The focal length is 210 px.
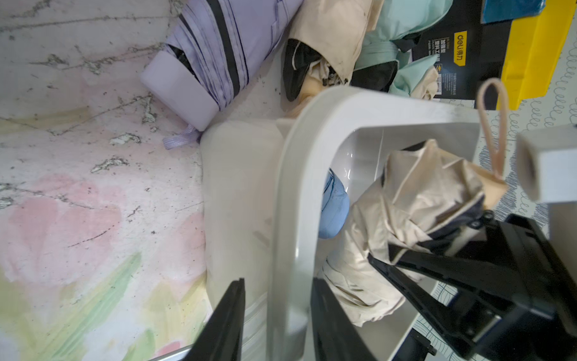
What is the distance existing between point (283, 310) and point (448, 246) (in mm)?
148

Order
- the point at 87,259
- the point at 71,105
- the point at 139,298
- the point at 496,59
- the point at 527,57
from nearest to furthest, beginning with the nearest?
the point at 71,105 → the point at 87,259 → the point at 139,298 → the point at 527,57 → the point at 496,59

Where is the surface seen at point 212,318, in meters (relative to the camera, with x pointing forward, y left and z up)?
(0.073, 0.026, -0.043)

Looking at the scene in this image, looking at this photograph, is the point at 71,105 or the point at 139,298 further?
the point at 139,298

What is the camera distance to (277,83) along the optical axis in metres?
0.223

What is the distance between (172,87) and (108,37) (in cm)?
5.0

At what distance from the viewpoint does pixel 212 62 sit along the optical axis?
14.2 centimetres

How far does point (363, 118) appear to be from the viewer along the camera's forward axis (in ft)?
0.249

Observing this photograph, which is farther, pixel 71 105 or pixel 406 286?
pixel 406 286

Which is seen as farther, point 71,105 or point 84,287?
point 84,287

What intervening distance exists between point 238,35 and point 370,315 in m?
0.250

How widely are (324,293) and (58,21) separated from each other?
193 mm

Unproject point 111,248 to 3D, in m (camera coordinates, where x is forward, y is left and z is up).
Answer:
(0.159, 0.135, -0.049)

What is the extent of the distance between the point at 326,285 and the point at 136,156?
15.5 centimetres

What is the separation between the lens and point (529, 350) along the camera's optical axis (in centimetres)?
13.7

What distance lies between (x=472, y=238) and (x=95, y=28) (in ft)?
0.940

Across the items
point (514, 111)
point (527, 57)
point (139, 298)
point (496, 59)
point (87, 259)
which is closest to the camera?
point (87, 259)

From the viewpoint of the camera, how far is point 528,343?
138mm

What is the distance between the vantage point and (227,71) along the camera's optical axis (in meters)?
0.151

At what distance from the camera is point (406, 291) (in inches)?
6.72

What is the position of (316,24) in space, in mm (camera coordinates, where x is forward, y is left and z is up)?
(174, -23, 122)

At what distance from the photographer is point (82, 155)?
0.134m

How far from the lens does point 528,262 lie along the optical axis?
0.138 meters
